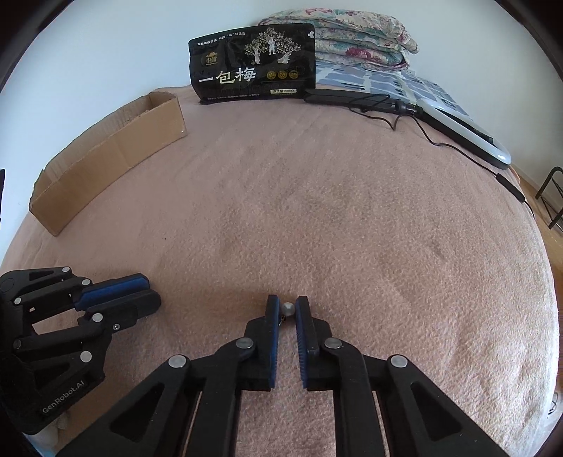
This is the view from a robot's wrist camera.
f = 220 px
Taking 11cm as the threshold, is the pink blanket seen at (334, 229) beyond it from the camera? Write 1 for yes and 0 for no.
1
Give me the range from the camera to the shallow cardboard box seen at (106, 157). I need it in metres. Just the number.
0.183
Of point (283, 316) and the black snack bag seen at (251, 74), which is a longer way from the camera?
black snack bag seen at (251, 74)
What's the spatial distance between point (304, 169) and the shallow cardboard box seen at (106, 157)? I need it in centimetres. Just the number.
24.1
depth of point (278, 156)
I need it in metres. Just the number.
0.212
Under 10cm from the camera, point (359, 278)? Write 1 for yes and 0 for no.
0
